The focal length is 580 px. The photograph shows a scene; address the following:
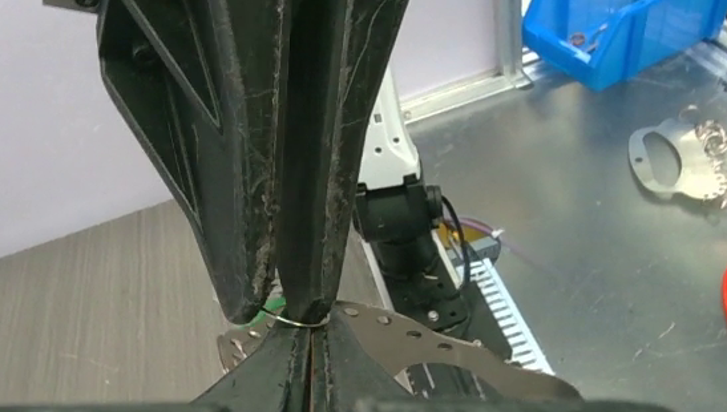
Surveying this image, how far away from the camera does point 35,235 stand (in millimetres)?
867

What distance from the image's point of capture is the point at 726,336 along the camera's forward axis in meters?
0.531

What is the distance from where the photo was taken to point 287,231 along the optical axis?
0.127 metres

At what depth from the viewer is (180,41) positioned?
0.122 metres

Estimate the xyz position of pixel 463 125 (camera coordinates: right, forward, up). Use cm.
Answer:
(13.8, 83.1, 11.1)

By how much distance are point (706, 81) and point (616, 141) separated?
159 mm

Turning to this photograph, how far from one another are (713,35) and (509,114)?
0.984ft

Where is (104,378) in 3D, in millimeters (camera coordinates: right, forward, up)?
(-305, 640, -202)

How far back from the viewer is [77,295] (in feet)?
2.460

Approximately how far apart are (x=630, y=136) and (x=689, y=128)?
0.209ft

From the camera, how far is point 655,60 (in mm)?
831

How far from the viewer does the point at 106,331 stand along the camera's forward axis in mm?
692

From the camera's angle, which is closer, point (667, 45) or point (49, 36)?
point (49, 36)

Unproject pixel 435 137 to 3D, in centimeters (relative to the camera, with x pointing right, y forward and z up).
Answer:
(9.9, 82.5, 9.4)

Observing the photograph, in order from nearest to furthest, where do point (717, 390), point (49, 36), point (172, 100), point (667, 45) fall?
point (172, 100)
point (717, 390)
point (49, 36)
point (667, 45)

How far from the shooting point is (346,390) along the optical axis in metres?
0.085

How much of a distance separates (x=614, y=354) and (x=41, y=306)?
708mm

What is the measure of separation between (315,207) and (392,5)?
0.140 feet

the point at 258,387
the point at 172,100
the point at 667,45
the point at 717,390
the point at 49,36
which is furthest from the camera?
the point at 667,45

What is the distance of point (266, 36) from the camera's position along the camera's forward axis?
0.103 metres

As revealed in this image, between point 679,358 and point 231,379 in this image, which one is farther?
point 679,358

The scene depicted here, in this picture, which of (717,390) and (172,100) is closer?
(172,100)

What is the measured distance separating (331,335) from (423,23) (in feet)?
2.516
